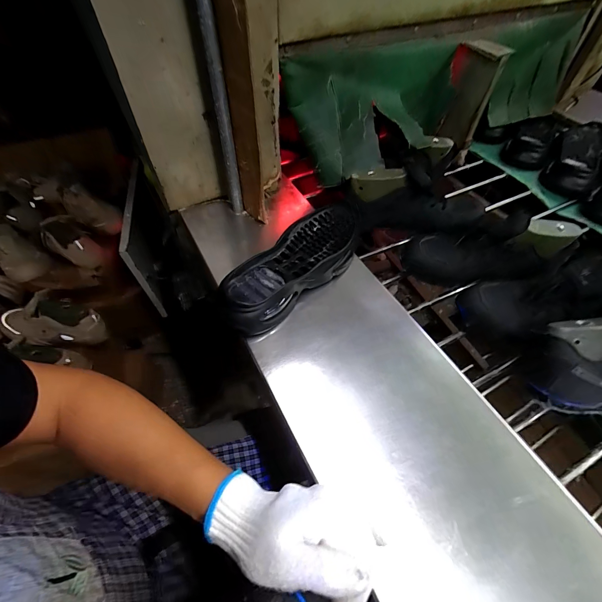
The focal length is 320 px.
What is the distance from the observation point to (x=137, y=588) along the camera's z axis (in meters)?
0.33

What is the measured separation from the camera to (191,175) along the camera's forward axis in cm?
56.9

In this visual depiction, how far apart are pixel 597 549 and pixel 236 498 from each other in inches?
14.18

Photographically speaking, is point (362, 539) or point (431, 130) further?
point (431, 130)

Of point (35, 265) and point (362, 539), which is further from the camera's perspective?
point (35, 265)

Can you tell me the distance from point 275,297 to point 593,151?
0.89m

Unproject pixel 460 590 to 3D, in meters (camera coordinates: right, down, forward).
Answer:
(0.150, 0.272, 0.300)

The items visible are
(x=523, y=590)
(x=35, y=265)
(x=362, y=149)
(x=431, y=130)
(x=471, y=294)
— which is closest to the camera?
(x=523, y=590)

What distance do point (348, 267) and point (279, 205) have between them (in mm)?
203

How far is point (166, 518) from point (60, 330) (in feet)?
1.94

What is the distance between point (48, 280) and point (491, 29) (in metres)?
1.23

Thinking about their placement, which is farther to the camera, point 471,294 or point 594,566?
point 471,294

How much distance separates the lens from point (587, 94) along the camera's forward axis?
37.84 inches

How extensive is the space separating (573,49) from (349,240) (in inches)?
34.19

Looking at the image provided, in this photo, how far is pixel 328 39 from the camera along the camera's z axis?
49.7 cm

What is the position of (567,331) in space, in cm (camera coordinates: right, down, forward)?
(33.0, 3.7, 39.4)

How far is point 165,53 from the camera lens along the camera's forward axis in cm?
42.4

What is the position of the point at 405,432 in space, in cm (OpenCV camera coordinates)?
(12.5, 15.8, 38.2)

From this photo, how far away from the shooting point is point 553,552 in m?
0.31

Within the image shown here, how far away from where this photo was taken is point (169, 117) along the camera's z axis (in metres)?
0.49

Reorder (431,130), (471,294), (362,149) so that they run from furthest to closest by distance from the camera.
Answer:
(431,130)
(362,149)
(471,294)

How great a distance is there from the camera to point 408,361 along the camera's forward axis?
1.451ft

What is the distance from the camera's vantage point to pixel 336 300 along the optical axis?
49.9 cm
